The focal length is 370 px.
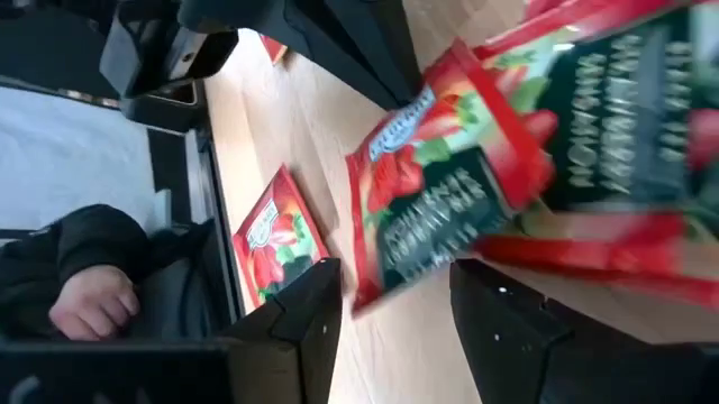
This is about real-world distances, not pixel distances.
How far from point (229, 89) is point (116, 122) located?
2.339 meters

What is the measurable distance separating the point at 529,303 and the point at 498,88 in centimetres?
5.9

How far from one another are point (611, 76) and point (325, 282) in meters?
0.081

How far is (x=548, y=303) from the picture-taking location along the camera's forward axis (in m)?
0.074

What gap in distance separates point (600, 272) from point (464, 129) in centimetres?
4.9

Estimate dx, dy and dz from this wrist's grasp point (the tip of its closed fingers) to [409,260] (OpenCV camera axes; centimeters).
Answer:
(0.3, -0.2, -0.4)

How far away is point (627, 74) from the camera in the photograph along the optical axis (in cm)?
8.1

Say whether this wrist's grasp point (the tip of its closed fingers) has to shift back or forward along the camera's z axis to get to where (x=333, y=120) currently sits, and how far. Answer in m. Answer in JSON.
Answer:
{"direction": "forward", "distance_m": 0.051}

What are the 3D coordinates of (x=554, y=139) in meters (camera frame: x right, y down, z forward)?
(0.048, -0.016, 0.091)

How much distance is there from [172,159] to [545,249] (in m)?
2.463

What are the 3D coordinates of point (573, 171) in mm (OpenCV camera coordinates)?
(51, -8, 88)

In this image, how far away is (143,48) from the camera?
0.489ft

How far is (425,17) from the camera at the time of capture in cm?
13.0

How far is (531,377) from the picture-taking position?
65mm

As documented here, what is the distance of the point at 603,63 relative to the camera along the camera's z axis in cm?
8.5

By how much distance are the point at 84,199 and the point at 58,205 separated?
107 mm

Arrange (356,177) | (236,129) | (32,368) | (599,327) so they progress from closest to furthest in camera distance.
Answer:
(32,368) → (599,327) → (356,177) → (236,129)

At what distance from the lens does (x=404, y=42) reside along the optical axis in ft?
0.394

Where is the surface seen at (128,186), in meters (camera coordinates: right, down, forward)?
(-1.257, -0.093, 1.966)

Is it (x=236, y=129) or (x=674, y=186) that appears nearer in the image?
(x=674, y=186)

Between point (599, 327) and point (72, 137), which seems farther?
point (72, 137)

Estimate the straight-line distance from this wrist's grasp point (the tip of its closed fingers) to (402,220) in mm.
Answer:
14

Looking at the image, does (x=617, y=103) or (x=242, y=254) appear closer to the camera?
(x=617, y=103)

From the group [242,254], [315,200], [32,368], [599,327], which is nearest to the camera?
[32,368]

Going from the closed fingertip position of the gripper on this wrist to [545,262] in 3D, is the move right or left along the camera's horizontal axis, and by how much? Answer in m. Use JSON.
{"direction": "right", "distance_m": 0.037}

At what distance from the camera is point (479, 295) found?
0.085m

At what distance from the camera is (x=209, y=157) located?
0.250 metres
